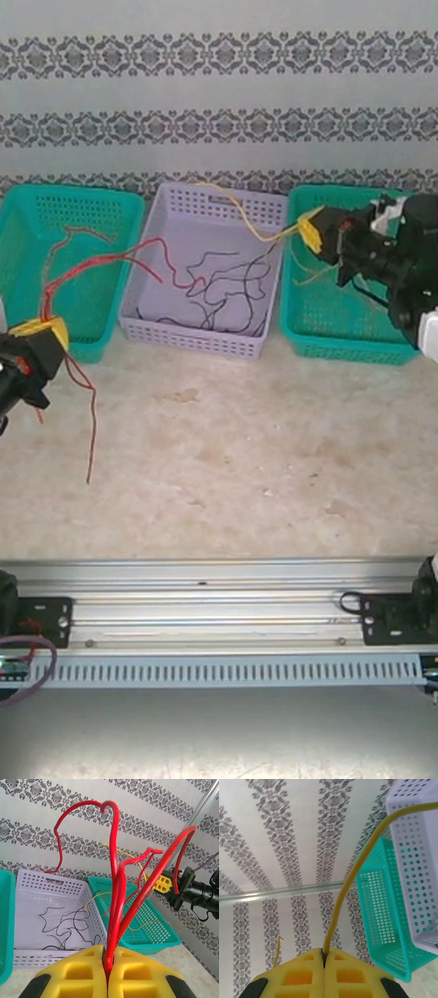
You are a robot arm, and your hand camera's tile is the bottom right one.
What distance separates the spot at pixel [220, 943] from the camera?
0.768 m, roughly.
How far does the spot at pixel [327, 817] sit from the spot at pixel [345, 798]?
Estimated: 0.069 m.
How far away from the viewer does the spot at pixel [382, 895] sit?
0.635 m from the camera.
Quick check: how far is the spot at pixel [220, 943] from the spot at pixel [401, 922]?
~0.758 m
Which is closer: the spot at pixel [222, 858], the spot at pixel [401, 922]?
The spot at pixel [401, 922], it seems.
